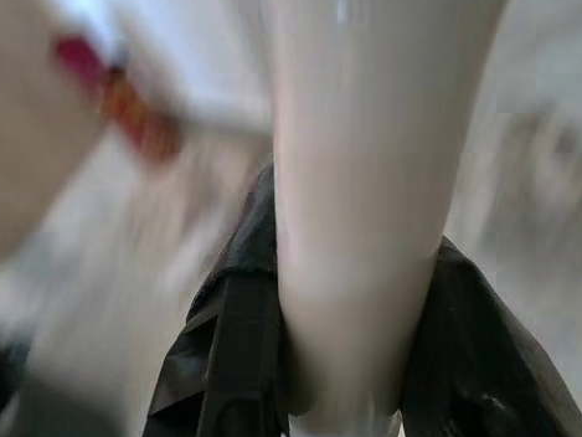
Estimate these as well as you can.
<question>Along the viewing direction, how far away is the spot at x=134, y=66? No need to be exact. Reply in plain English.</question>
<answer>The distance from the camera to the spot at x=134, y=66 is 103 centimetres.</answer>
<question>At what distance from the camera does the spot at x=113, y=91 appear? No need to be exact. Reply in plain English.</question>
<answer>From the lens, the spot at x=113, y=91 is about 94 centimetres away.</answer>
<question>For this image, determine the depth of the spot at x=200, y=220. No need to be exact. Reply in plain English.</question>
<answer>From where the picture was taken, the spot at x=200, y=220 is about 101 centimetres away.</answer>
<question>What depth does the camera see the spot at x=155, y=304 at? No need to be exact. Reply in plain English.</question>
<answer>The estimated depth of the spot at x=155, y=304 from the camera is 93 centimetres.</answer>
